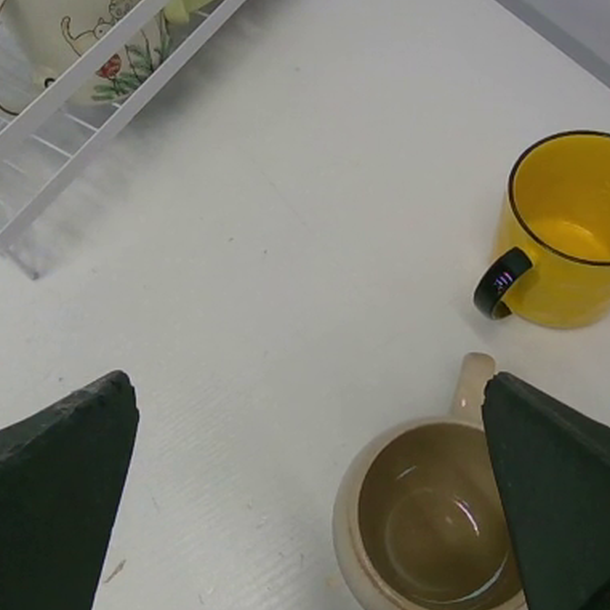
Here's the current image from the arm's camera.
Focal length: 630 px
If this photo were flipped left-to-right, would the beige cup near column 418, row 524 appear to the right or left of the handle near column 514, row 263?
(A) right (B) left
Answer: (A) right
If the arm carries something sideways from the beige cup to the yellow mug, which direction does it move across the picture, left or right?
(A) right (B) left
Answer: (A) right
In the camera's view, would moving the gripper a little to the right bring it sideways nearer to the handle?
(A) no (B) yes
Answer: (B) yes
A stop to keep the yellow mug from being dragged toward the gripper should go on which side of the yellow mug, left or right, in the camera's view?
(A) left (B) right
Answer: (A) left
